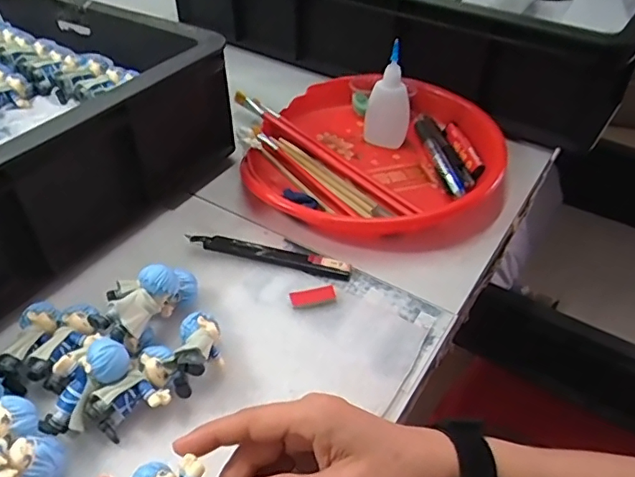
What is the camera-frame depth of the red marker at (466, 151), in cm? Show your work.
Edge pixels: (447, 124), (481, 174)
Physical span across the line of sight ≈ 6.1 cm
Span in pixels = √((481 − 447)² + (174 − 124)²) = 60 px
Focal length ≈ 540 px
Depth = focal length × physical span / span in pixels = 540 × 6.1 / 60 = 54.9 cm
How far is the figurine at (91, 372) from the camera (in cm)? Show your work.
Edge pixels: (39, 427), (123, 345)
Physical span across the line of sight ≈ 7.2 cm
Span in pixels = √((123 − 39)² + (427 − 345)²) = 117 px
Depth = focal length × physical span / span in pixels = 540 × 7.2 / 117 = 33.2 cm
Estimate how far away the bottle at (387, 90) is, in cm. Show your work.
Edge pixels: (398, 38), (374, 145)
Physical span across the line of sight ≈ 10.8 cm
Span in pixels = √((398 − 374)² + (145 − 38)²) = 110 px
Depth = focal length × physical span / span in pixels = 540 × 10.8 / 110 = 53.0 cm
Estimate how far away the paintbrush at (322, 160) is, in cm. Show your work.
Edge pixels: (235, 93), (415, 214)
Physical span across the line of sight ≈ 21.9 cm
Span in pixels = √((415 − 235)² + (214 − 93)²) = 217 px
Depth = focal length × physical span / span in pixels = 540 × 21.9 / 217 = 54.5 cm
